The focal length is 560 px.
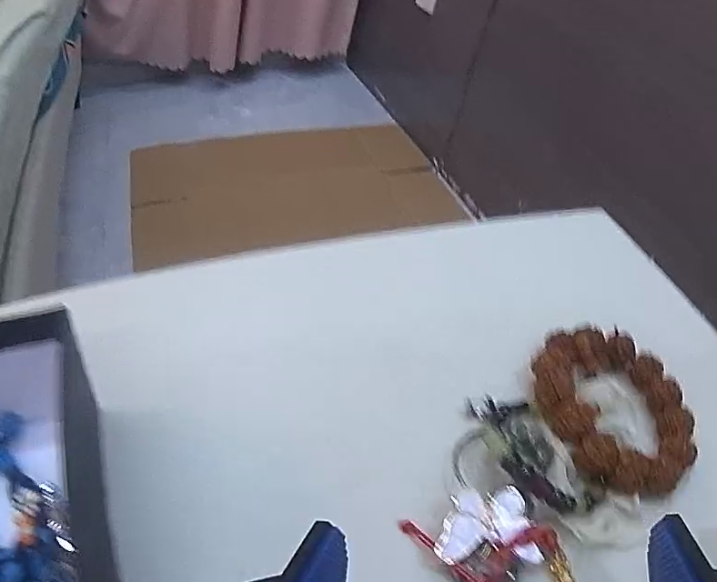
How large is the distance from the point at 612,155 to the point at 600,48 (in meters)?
0.180

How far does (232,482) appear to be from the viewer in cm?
20.4

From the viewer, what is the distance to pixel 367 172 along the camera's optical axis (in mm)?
1256

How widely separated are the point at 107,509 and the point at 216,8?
148.2 cm

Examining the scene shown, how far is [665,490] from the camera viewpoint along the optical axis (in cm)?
20.6

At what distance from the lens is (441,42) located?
1202 mm

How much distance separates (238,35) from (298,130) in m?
0.403

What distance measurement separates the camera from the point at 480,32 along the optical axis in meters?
1.058

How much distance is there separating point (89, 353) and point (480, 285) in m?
0.208

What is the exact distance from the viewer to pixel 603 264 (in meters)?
0.336

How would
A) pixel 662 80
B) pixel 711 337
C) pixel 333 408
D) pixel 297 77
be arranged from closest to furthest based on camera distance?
1. pixel 333 408
2. pixel 711 337
3. pixel 662 80
4. pixel 297 77

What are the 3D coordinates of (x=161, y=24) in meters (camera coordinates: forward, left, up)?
(1.384, 0.589, 0.751)

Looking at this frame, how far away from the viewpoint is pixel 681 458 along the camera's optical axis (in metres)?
0.214

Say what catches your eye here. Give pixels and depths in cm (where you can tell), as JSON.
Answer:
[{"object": "white table", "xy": [317, 375], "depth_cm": 24.8}, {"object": "red cord bracelet", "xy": [526, 574]}, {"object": "black box", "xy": [80, 392], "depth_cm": 18.6}, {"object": "dark bead strand", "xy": [519, 456]}, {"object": "dark panelled wall", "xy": [681, 27], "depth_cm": 62.3}, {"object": "brown bead bracelet", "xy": [612, 424]}]

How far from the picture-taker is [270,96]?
151.3 centimetres

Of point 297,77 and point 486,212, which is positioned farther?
point 297,77

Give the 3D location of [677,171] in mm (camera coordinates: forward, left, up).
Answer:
(676, -428, 182)

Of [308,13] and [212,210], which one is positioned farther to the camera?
[308,13]
